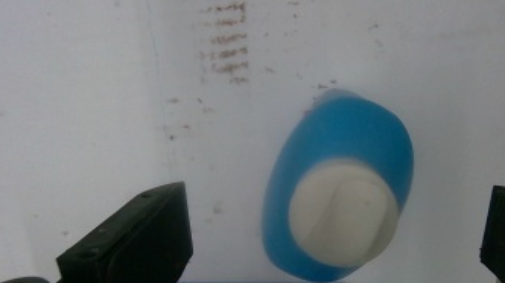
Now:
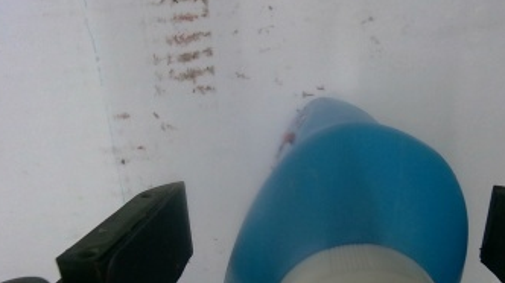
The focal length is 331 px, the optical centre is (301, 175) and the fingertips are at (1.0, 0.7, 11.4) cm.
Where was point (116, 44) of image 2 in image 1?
[171, 43]
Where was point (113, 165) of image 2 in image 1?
[163, 140]
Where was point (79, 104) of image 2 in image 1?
[140, 90]
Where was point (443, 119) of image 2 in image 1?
[434, 109]
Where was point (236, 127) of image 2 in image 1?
[263, 111]
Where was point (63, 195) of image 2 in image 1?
[122, 164]
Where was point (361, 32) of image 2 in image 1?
[368, 36]
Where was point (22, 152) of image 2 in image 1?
[92, 128]
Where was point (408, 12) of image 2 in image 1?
[407, 21]
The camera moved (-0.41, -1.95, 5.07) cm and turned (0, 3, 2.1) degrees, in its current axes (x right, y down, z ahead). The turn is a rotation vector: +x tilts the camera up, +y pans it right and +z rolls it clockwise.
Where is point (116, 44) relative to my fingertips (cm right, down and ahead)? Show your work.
Match in image 1: (171, 43)
Lens distortion: small
With the camera's turn undone = (171, 43) rotated by (0, -3, -2.1) degrees = (146, 45)
Shift in x = 146 - 116 = 30 px
Pixels from centre = 146 - 301 = -155 px
Depth = (focal length × move right - pixels from centre × move ahead) / shift = (331 × (-0.41) - (-155) × 5.07) / 30 = (-135.71 - (-785.85)) / 30 = 650.14 / 30 = 21.7 cm
Right of the camera ≈ -12.3 cm
Down from the camera ≈ -8.7 cm
Offset = (right, down, depth) - fingertips = (-12.3, -8.7, 21.7) - (1.0, 0.7, 11.4) = (-13.3, -9.4, 10.3) cm
If I closed now, would that point be between the fingertips? no
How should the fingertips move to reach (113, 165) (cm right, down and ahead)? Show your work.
Match in image 1: (163, 140)
Lens distortion: small
With the camera's turn undone = (163, 140) rotated by (0, -3, -2.1) degrees = (141, 145)
Shift in x = 141 - 113 = 28 px
Pixels from centre = 141 - 301 = -160 px
Depth = (focal length × move right - pixels from centre × move ahead) / shift = (331 × (-0.41) - (-160) × 5.07) / 28 = (-135.71 - (-811.2)) / 28 = 675.49 / 28 = 24.1 cm
Right of the camera = (x - centre x) × depth / focal length = (113 - 301) × 24.1 / 331 = -13.7 cm
Down from the camera = (y - centre y) × depth / focal length = (165 - 175) × 24.1 / 331 = -0.7 cm
Offset = (right, down, depth) - fingertips = (-13.7, -0.7, 24.1) - (1.0, 0.7, 11.4) = (-14.7, -1.4, 12.7) cm
If I closed now, would that point be between the fingertips? no
